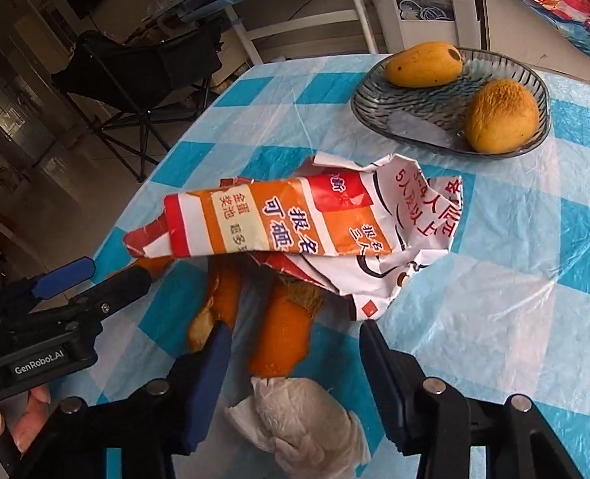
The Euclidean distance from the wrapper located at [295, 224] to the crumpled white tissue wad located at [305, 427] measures 8.0cm.
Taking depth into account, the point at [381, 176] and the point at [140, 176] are 133.5cm apart.
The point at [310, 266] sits 11.8cm from the camera.
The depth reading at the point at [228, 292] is 14.9cm.
